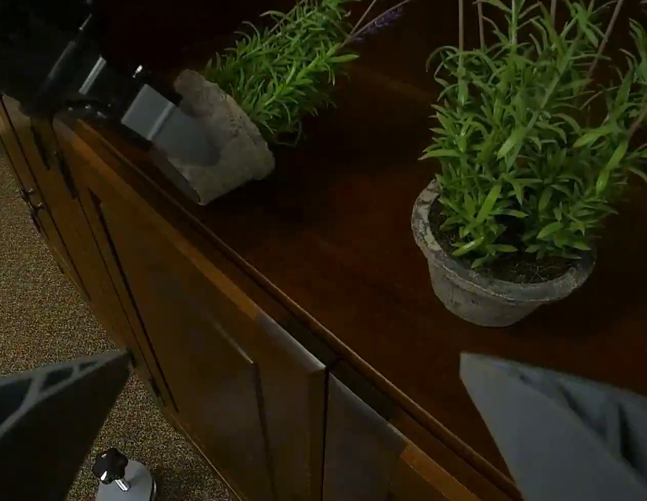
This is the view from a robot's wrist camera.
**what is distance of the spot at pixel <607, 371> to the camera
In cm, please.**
28.1

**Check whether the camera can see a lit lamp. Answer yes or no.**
no

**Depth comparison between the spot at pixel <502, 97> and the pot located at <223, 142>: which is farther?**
pot located at <223, 142>

